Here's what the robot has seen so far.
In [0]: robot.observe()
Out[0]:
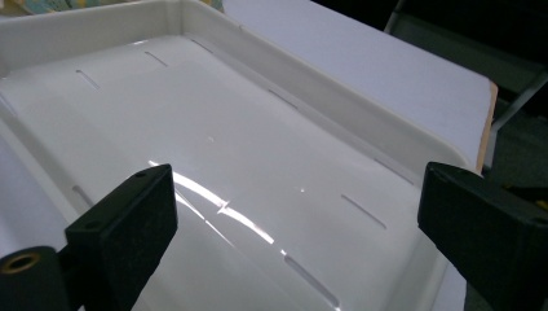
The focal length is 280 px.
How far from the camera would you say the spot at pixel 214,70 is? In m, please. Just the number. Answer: 0.279
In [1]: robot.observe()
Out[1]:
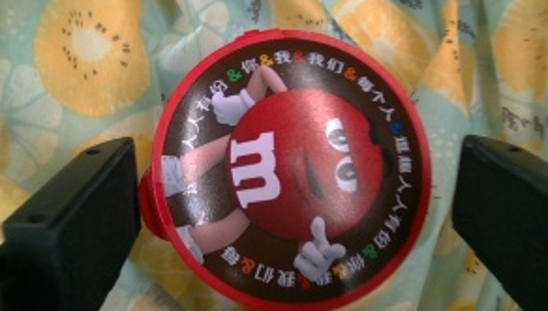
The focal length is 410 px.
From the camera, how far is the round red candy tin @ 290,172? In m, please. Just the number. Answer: 0.089
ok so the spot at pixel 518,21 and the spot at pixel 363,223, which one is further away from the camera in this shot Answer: spot at pixel 518,21
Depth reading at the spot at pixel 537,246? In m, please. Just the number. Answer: 0.074
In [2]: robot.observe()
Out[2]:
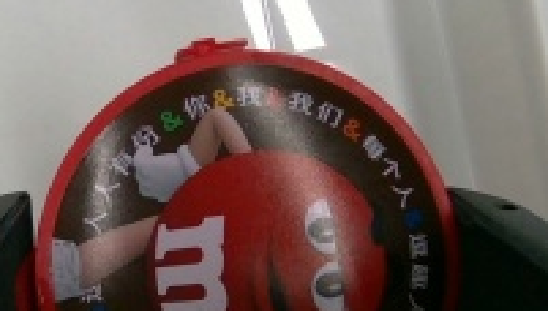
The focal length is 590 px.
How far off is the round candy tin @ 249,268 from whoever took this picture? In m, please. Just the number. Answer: 0.085
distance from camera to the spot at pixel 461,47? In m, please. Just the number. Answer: 0.177
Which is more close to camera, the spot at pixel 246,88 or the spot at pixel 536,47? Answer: spot at pixel 246,88
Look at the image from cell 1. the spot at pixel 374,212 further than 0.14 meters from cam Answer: No.
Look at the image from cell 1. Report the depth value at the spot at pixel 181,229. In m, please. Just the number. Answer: 0.086
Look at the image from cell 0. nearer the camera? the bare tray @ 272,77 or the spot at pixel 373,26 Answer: bare tray @ 272,77
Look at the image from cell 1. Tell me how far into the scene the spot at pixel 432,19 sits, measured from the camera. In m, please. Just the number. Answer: 0.173
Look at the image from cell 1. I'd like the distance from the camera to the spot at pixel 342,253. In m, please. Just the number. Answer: 0.090
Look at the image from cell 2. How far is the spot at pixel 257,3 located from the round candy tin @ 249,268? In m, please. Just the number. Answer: 0.106
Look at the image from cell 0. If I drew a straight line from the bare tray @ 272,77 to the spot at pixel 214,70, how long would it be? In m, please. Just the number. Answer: 0.059
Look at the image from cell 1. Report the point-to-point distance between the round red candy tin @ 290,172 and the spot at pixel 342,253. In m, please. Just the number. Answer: 0.021
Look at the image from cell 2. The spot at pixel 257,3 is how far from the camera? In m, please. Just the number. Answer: 0.173
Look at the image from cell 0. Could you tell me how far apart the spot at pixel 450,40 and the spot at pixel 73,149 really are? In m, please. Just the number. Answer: 1.649
